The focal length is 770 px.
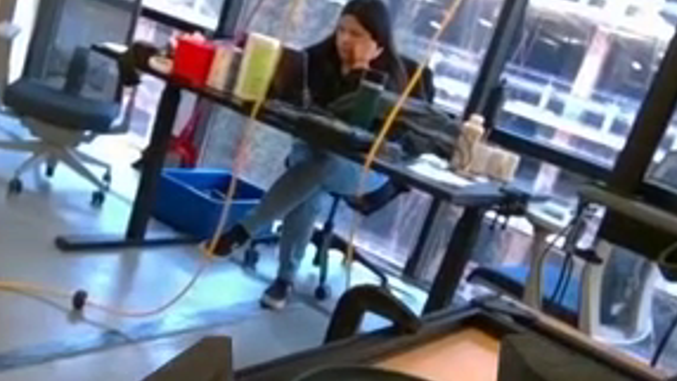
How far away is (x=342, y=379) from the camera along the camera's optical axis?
542 millimetres

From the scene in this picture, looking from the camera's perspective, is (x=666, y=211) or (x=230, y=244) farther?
(x=230, y=244)

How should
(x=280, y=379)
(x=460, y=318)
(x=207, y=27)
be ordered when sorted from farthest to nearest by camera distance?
(x=207, y=27) > (x=460, y=318) > (x=280, y=379)

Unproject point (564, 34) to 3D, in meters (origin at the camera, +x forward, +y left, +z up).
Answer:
(3.529, -0.993, 0.687)

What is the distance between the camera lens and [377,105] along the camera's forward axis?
96.12 inches

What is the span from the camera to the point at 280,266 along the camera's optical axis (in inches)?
124.19

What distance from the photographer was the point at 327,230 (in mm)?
3408

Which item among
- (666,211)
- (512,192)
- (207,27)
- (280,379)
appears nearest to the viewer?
(280,379)

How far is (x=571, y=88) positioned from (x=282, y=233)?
4.782 feet

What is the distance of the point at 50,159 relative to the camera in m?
3.726

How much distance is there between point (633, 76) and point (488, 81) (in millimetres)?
608

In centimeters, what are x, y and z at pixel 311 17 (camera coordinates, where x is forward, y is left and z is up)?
(405.3, 15.1, 89.5)

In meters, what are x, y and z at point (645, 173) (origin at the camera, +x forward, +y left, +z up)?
(1.174, -0.451, 0.022)

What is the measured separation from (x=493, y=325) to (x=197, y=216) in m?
2.746

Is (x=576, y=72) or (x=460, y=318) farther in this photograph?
(x=576, y=72)

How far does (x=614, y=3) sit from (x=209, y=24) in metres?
2.136

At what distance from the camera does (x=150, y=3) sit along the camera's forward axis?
4.554 m

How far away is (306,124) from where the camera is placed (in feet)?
7.452

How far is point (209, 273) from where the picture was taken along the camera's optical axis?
320.2 cm

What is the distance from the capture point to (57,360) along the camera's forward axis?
2.124m

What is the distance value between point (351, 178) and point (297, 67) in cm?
43.9

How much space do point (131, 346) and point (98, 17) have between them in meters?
1.860

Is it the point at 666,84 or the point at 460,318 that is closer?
the point at 460,318
